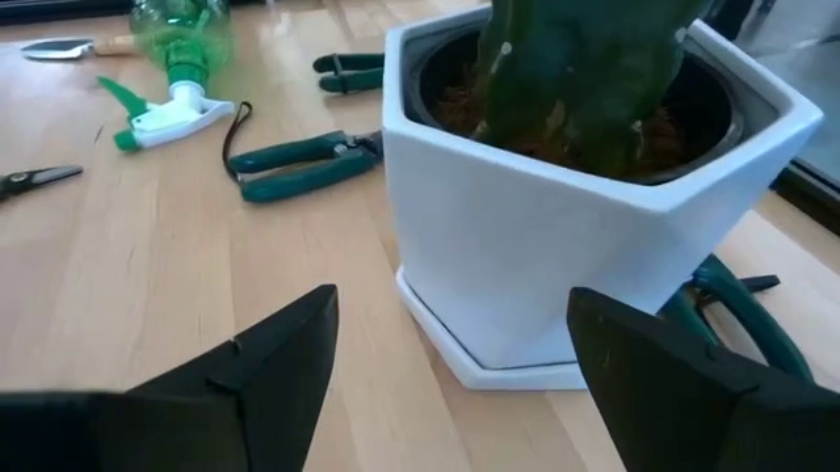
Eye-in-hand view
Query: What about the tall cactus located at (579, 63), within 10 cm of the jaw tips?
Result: yep
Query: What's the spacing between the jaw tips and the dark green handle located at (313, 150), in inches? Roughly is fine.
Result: 10
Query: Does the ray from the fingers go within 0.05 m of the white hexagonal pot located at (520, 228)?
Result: yep
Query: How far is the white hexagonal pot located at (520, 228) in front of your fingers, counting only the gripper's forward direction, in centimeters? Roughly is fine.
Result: 2
